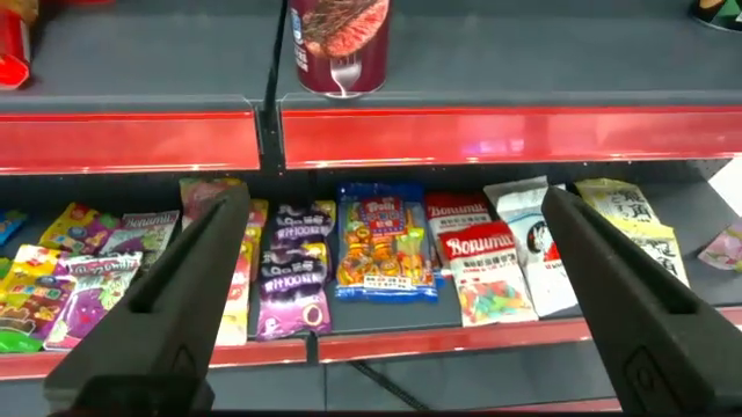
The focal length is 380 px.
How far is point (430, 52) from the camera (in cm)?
30.6
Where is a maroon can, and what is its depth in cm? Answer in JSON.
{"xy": [339, 27], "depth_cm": 22.2}
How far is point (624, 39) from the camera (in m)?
0.344
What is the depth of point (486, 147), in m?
0.266
